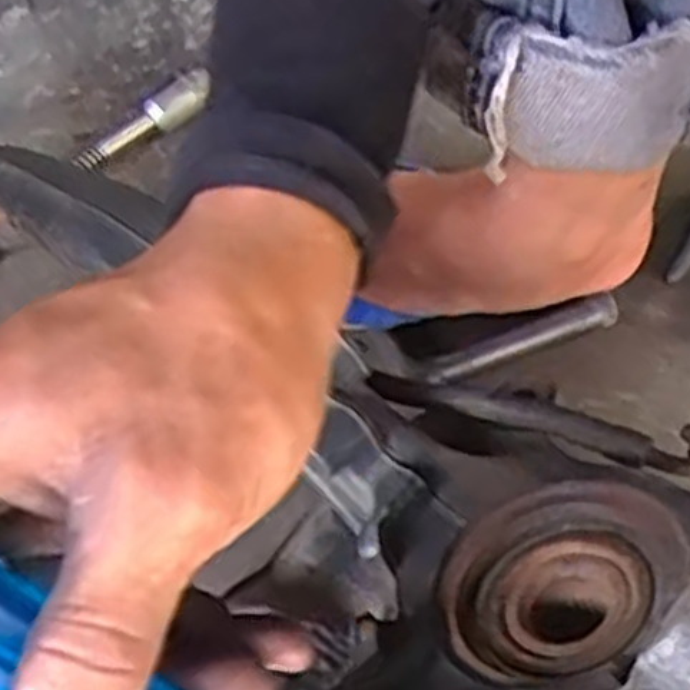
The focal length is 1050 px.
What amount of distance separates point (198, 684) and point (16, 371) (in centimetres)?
8.1

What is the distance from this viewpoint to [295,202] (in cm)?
23.8

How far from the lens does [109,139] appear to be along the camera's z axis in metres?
0.618

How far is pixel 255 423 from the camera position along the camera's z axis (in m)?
0.210

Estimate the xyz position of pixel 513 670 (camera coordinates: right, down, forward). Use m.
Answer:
(0.054, 0.104, 0.324)

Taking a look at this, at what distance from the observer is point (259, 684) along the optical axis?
23.6cm

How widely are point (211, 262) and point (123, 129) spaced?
42.2cm

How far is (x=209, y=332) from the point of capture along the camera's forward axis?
215 mm

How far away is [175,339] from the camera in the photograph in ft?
0.698

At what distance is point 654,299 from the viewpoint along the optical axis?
576 mm

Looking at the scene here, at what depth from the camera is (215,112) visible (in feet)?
0.801

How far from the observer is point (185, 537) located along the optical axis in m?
0.200

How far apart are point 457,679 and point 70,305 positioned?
178mm

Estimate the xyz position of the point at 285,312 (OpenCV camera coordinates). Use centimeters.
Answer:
(-1.2, -0.6, 22.3)

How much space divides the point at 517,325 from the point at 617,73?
0.234 meters

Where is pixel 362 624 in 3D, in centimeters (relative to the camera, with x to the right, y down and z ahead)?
(0.6, 9.1, 33.1)
